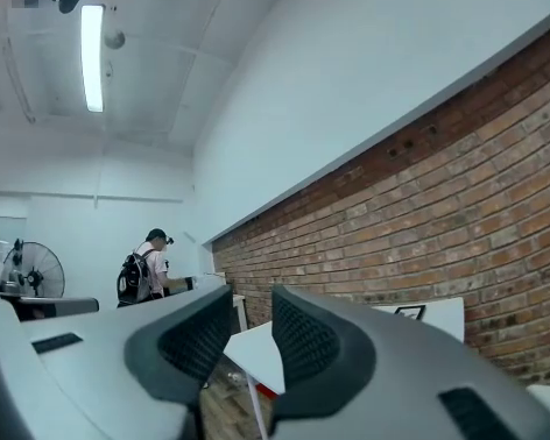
(1) Estimate depth: the surface at 177,107. Answer in metres.
Solution: 1.84 meters.
(2) I want to know how far the surface at 120,235 is from the camera. Answer in metres.
Solution: 1.77 meters.
(3) Is it the surface at 103,234 or the surface at 269,231 that's closer to the camera?
Solution: The surface at 269,231.
(4) The surface at 396,309 and the surface at 103,177: which one is nearer to the camera?
Solution: The surface at 396,309.
(5) Camera-to-surface at 108,119 range? Answer in metres.
Solution: 1.57 meters.
(6) how far apart the surface at 177,107 and the surface at 120,235
Answer in metres.
Solution: 1.88 meters.
(7) What is the distance between the surface at 103,177 and the surface at 108,119, measured point to point? Answer in metres.
Solution: 0.85 meters.
